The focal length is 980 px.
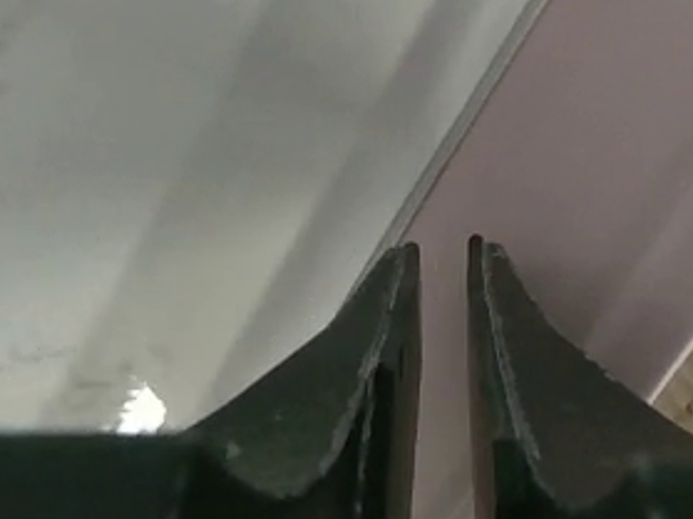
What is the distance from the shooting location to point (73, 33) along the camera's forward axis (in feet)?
0.41

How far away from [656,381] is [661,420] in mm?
51

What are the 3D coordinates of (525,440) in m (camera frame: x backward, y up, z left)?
(-0.078, -0.014, -0.014)

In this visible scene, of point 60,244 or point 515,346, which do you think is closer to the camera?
point 515,346

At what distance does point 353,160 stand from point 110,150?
0.04 meters

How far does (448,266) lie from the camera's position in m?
0.16

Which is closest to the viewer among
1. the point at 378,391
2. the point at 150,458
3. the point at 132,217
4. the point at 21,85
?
the point at 150,458

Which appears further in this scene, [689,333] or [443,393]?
[443,393]

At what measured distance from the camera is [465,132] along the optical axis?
0.17 metres

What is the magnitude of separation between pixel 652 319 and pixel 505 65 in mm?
52

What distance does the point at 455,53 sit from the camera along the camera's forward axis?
0.15 m

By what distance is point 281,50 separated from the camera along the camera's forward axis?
0.455ft

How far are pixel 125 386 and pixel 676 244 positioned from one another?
9.0 centimetres

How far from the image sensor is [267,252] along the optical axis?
16.2 cm

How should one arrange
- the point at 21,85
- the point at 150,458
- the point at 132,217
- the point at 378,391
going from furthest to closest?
the point at 132,217
the point at 21,85
the point at 378,391
the point at 150,458

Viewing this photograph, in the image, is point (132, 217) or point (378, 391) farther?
point (132, 217)

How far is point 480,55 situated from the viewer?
0.514 feet

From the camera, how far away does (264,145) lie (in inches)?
5.83

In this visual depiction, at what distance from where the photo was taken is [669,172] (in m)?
0.13

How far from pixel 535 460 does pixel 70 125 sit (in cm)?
8.4

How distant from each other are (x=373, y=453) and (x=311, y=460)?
0.059ft

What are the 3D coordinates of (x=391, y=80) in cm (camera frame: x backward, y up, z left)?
(-15.1, 2.8, -0.7)

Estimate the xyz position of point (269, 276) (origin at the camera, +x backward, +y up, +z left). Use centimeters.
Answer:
(-16.6, -0.3, 1.2)
